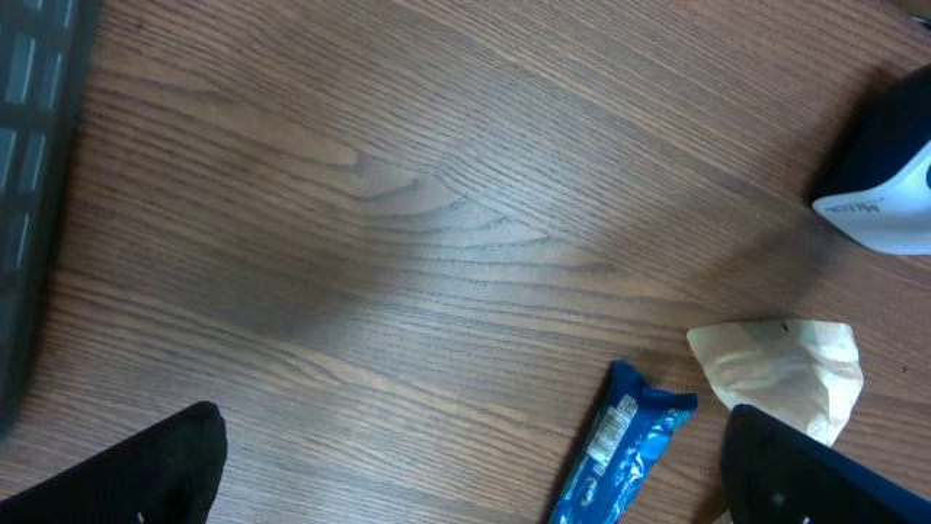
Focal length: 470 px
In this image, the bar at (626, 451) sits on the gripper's right.
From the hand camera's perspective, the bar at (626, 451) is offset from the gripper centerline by 6.9 inches down.
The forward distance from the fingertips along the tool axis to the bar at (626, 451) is 6.1 inches.
